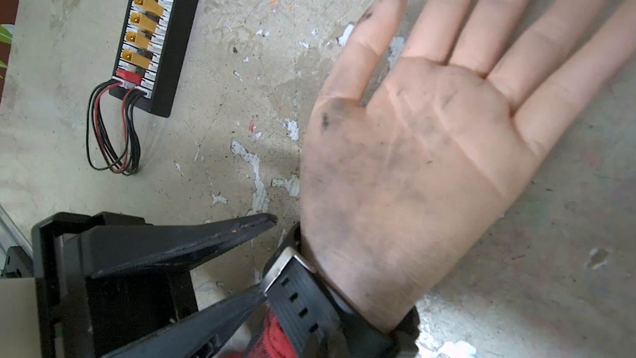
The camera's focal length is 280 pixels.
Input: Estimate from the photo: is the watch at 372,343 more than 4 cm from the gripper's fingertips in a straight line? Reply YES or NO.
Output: NO
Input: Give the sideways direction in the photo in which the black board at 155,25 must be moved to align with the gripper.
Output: right
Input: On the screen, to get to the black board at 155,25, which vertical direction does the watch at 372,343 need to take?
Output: up
